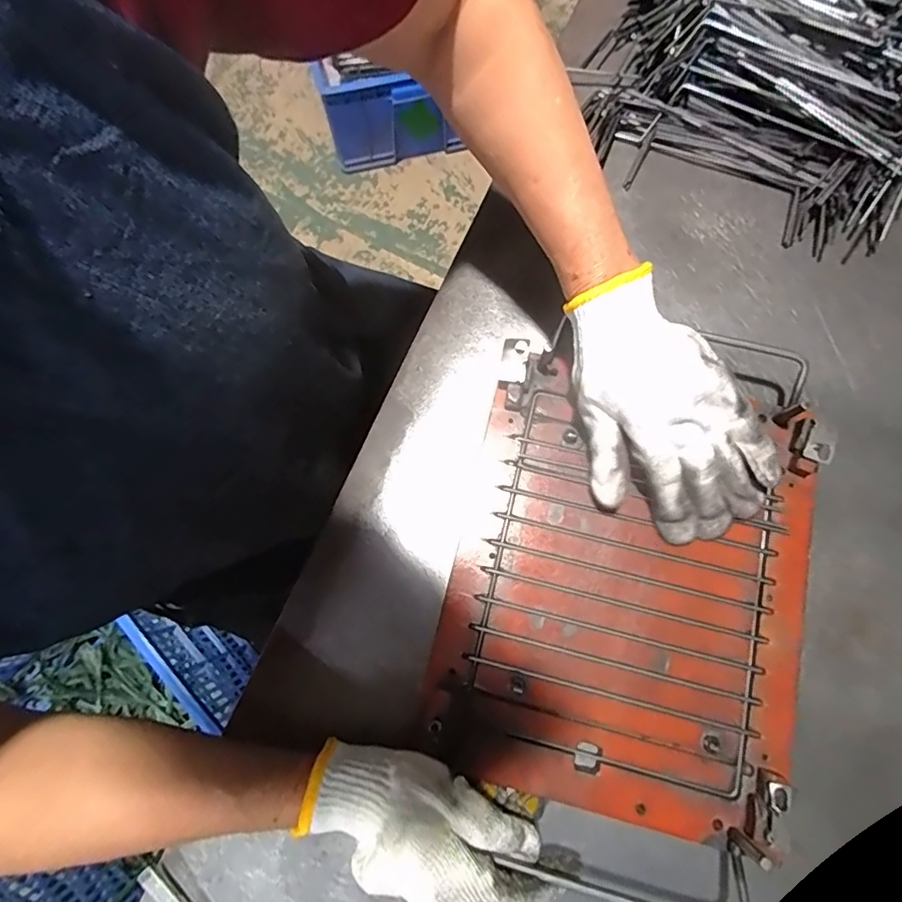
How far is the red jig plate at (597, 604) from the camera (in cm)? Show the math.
Edges: (708, 333), (593, 814)
Real size ≈ 34.4 cm
Size in the image = √((708 - 593)² + (814 - 333)²) = 495 px
Focal length ≈ 510 px
Depth = focal length × real size / size in the image = 510 × 34.4 / 495 = 35.4 cm
